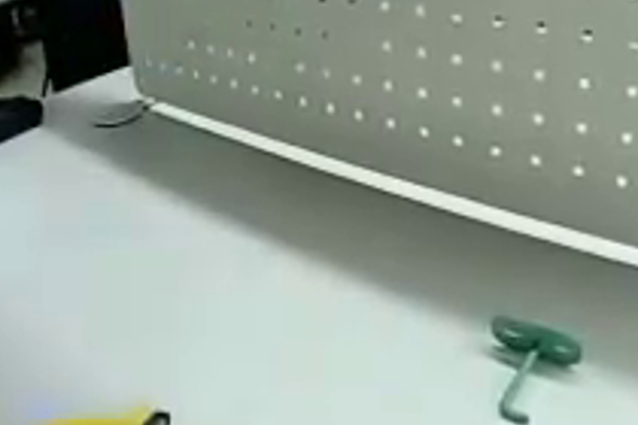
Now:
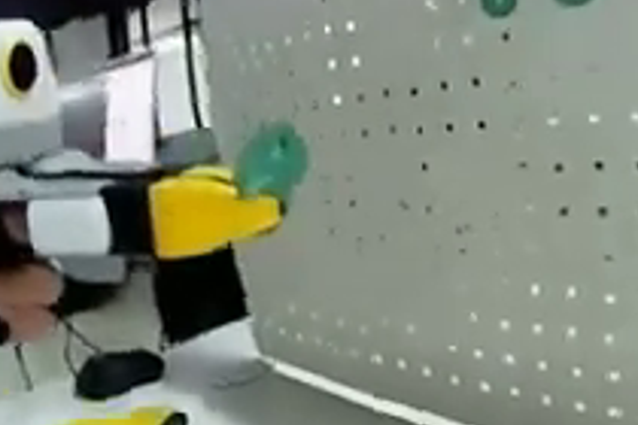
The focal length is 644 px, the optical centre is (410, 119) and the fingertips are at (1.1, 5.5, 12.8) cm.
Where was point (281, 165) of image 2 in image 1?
out of view
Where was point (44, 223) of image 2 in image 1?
out of view
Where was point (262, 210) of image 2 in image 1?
out of view
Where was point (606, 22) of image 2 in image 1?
out of view
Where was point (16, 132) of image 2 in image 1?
out of view
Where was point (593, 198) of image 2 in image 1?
out of view
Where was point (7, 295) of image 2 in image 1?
out of view
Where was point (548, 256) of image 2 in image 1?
[440, 0]
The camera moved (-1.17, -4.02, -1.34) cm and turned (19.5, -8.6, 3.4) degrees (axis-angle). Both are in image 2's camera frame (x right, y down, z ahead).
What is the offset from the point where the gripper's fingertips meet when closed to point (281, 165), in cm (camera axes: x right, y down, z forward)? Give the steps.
Match in image 1: out of view, so can't triangulate
Estimated depth ≈ 24.0 cm
Right of the camera = (x - centre x) * depth / focal length = (281 - 410) * 24.0 / 644 = -4.8 cm
Down from the camera = (y - centre y) * depth / focal length = (165 - 119) * 24.0 / 644 = 1.7 cm
Offset = (right, down, depth) - fingertips = (-4.8, 1.7, 24.0) - (1.1, 5.5, 12.8) = (-5.9, -3.8, 11.2) cm
Between the fingers? no
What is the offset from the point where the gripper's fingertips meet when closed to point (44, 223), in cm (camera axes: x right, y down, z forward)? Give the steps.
Match in image 1: out of view, so can't triangulate
Estimated depth ≈ 21.2 cm
Right of the camera ≈ -13.8 cm
Down from the camera ≈ 3.9 cm
Offset = (right, down, depth) - fingertips = (-13.8, 3.9, 21.2) - (1.1, 5.5, 12.8) = (-14.9, -1.6, 8.4) cm
Between the fingers? no
